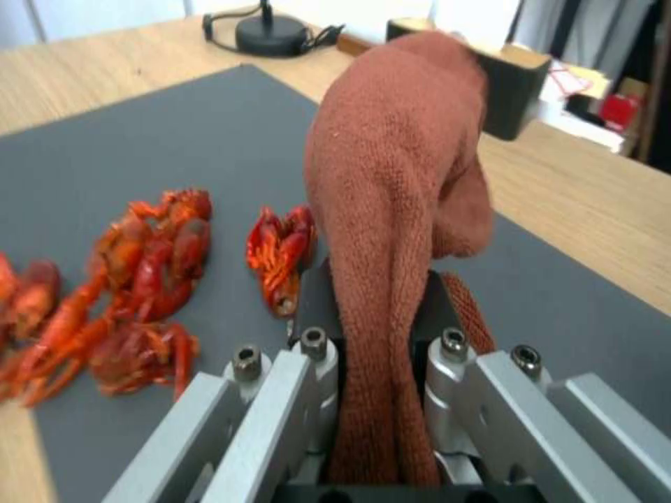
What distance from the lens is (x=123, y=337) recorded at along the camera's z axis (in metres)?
0.218

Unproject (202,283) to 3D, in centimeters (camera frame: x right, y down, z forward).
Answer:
(-11.5, 1.9, 29.2)

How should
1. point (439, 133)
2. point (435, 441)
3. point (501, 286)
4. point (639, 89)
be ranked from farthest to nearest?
1. point (639, 89)
2. point (501, 286)
3. point (439, 133)
4. point (435, 441)

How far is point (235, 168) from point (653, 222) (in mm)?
494

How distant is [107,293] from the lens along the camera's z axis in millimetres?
276

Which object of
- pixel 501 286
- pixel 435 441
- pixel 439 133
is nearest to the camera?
pixel 435 441

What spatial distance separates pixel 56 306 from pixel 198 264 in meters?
0.108

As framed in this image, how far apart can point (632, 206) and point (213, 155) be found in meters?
0.518

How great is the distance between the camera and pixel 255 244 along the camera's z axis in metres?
0.278

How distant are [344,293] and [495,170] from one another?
0.410 meters

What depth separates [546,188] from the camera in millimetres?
428

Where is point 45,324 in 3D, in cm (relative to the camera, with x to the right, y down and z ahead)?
(-21.4, 3.9, 24.7)

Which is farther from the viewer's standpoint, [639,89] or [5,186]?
[639,89]

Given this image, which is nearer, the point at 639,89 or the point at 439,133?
the point at 439,133

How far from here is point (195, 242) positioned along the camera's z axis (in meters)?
0.281

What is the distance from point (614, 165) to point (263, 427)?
0.589 metres

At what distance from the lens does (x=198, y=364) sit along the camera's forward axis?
244 mm

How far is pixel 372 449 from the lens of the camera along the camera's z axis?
0.095 meters

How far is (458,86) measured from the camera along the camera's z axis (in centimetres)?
14.6

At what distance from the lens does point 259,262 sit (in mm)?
264

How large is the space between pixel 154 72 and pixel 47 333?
477 millimetres

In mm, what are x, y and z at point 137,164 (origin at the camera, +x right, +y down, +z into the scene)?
(-238, -80, 404)

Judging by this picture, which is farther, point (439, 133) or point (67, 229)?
point (67, 229)
